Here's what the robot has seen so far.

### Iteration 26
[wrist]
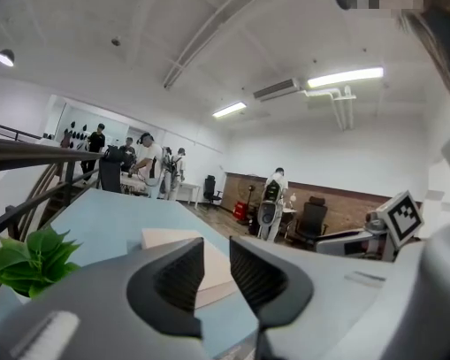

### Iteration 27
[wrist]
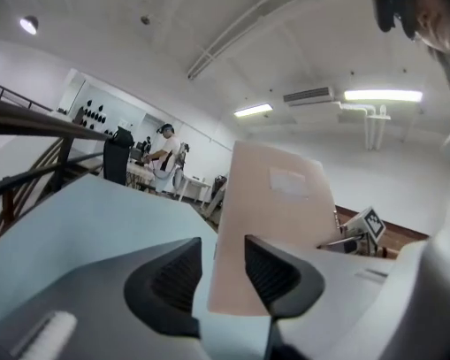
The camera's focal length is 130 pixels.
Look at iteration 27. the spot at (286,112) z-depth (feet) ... 10
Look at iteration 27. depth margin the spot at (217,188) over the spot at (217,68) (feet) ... 6
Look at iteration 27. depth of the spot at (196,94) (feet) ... 11
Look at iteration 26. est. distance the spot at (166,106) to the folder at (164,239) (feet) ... 13
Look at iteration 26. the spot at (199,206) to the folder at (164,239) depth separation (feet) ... 13
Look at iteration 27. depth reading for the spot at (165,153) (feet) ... 6
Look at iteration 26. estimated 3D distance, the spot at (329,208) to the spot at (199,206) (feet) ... 12
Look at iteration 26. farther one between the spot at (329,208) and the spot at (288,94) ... spot at (329,208)
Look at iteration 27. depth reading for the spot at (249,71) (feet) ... 8
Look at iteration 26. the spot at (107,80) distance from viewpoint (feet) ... 7
